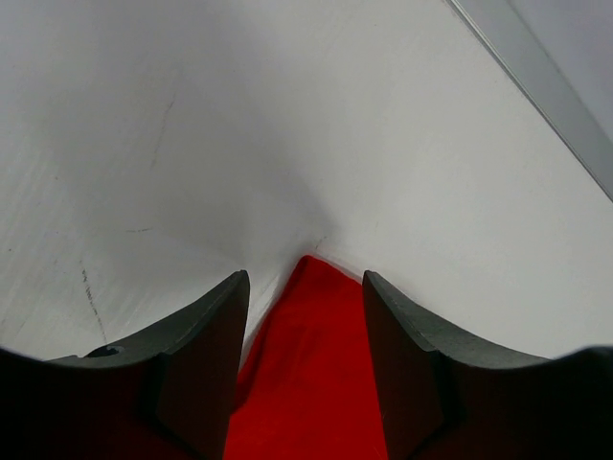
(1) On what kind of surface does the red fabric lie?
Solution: The red fabric lies on a pale, scuffed surface.
(2) How far does the grey frame strip at pixel (545, 86) lie from the point of view of this shot? Tell me briefly.
Solution: Around 18.5 cm.
(3) From where the camera is, is the surface at (292, 421) the more distant one compared to the surface at (380, 336)? Yes or no?
Solution: Yes.
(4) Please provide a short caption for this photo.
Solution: Robot gripper above a scuffed pale surface with red cloth
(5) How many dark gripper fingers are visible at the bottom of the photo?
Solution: Two dark gripper fingers are visible.
